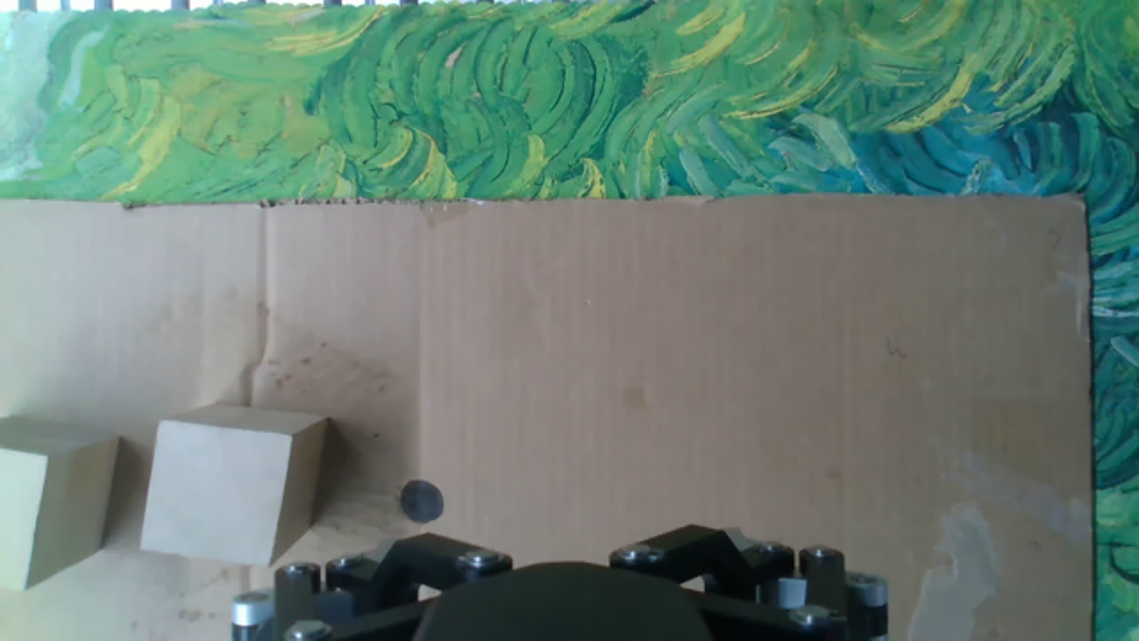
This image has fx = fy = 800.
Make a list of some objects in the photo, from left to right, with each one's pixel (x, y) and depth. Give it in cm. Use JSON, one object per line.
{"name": "wooden cube", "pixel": [56, 481], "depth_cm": 36.3}
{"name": "wooden cube", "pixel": [228, 483], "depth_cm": 35.6}
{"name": "black round disc", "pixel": [420, 501], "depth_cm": 41.7}
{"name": "brown cardboard sheet", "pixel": [899, 385], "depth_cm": 42.3}

